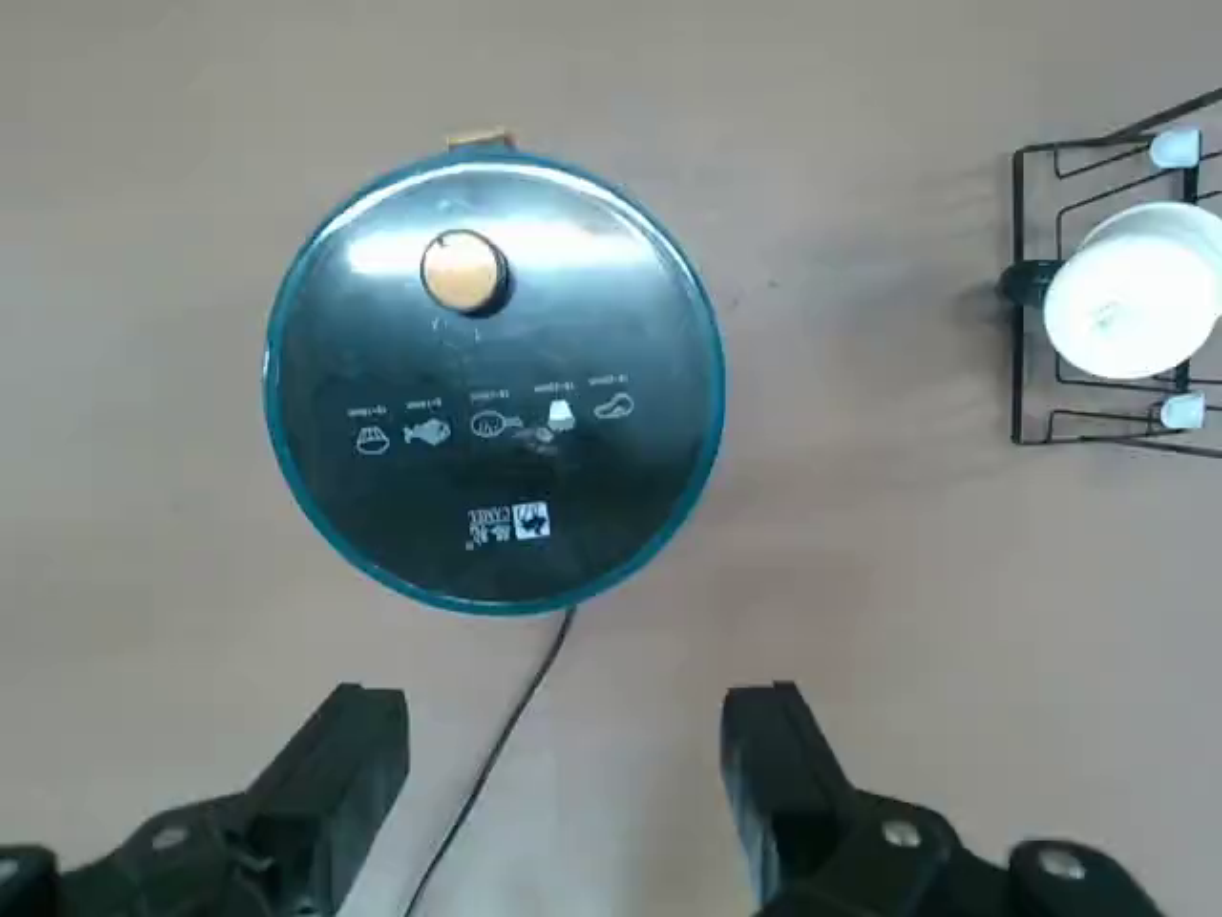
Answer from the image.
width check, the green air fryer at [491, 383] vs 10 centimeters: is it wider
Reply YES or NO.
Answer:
YES
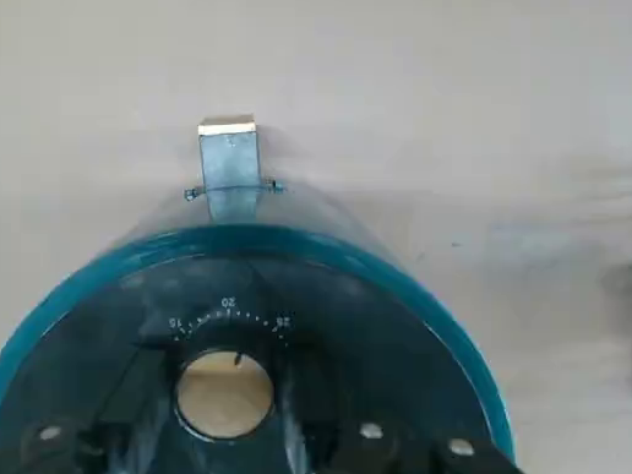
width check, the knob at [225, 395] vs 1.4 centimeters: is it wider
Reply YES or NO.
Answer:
YES
